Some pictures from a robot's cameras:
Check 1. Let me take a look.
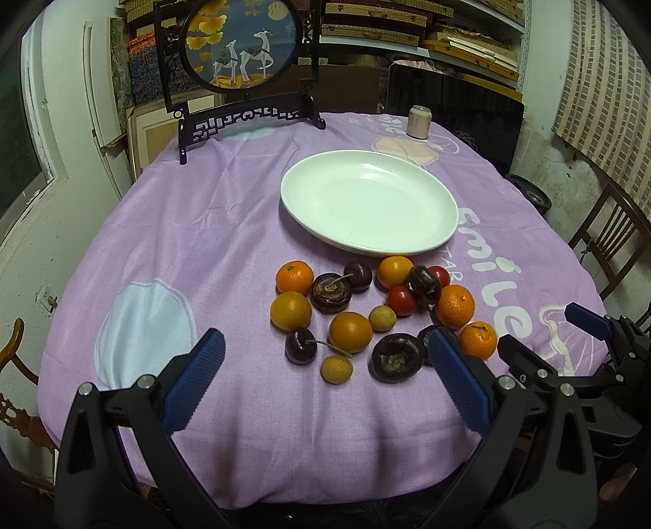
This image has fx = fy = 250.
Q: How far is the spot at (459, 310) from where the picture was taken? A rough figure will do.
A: The distance between the lens and the spot at (459, 310) is 214 millimeters.
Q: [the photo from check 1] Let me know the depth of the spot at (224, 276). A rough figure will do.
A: The picture puts the spot at (224, 276) at a depth of 256 millimeters.
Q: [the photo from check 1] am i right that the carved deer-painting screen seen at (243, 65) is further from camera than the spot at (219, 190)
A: yep
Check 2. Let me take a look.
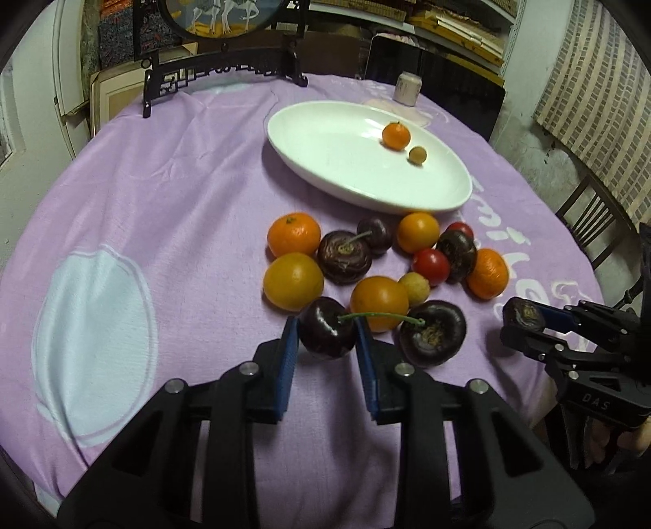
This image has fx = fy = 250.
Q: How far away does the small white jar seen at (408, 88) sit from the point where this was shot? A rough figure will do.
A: The distance between the lens and the small white jar seen at (408, 88) is 511 millimeters.
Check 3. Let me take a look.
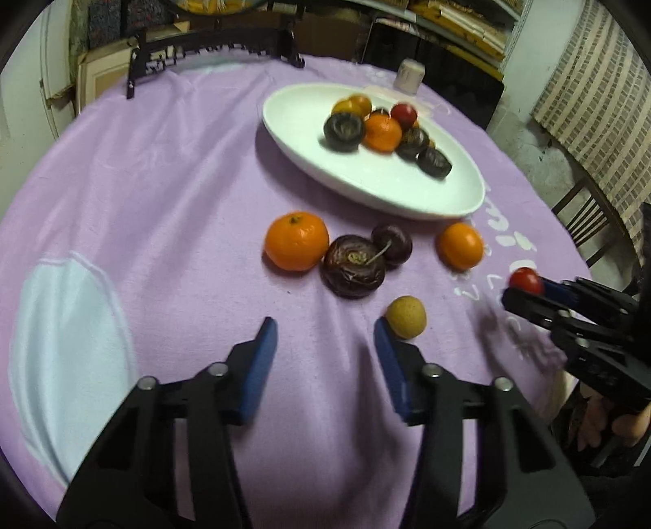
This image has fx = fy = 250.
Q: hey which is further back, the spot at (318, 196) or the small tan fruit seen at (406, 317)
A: Of the spot at (318, 196) and the small tan fruit seen at (406, 317), the more remote from the camera is the spot at (318, 196).
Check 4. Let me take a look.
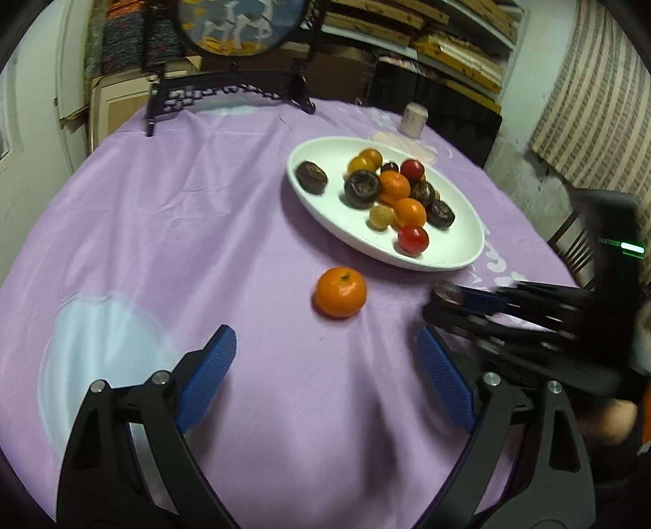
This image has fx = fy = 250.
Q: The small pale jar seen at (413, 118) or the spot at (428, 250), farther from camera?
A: Of the small pale jar seen at (413, 118) and the spot at (428, 250), the one with the larger depth is the small pale jar seen at (413, 118).
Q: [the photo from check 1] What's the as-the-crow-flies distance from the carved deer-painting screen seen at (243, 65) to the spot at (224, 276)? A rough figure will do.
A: The distance separating the carved deer-painting screen seen at (243, 65) and the spot at (224, 276) is roughly 531 millimeters.
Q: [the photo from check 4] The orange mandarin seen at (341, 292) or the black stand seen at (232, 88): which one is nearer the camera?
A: Of the black stand seen at (232, 88) and the orange mandarin seen at (341, 292), the one nearer the lens is the orange mandarin.
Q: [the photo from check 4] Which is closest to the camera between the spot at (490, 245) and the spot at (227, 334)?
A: The spot at (490, 245) and the spot at (227, 334) differ in depth, and the closer of them is the spot at (227, 334).
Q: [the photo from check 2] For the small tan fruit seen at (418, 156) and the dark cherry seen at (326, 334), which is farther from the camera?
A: Out of the small tan fruit seen at (418, 156) and the dark cherry seen at (326, 334), the one further from the camera is the small tan fruit.
